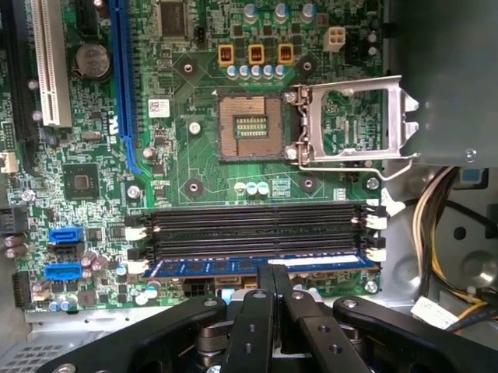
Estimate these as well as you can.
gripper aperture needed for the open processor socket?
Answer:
1.5 inches
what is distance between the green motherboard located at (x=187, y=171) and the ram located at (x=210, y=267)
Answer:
2.5 inches
